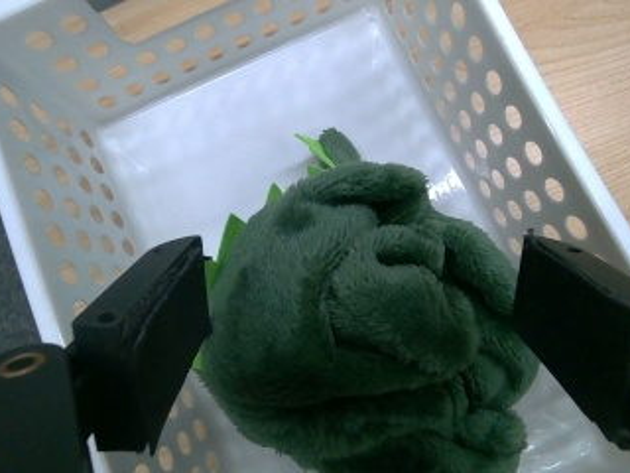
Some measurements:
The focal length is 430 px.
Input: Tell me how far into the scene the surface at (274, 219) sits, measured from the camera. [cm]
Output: That's 11.5 cm.
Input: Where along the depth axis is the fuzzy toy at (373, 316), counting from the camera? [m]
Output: It's 0.099 m away.
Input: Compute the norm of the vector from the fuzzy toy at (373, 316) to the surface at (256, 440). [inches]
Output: Best guess: 2.9 in.
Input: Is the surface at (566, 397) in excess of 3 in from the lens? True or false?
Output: True
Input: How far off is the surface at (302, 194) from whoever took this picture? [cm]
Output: Its depth is about 11.8 cm.
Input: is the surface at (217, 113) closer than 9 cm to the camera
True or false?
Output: False
